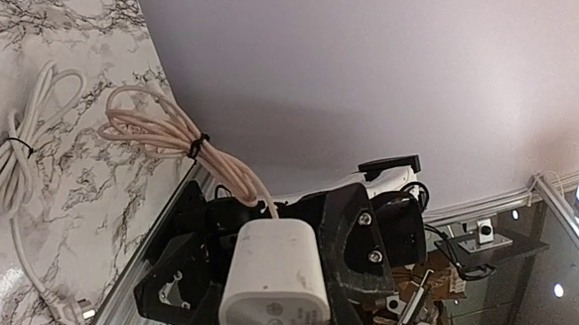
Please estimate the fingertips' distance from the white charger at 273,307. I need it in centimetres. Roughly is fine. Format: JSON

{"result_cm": 2}

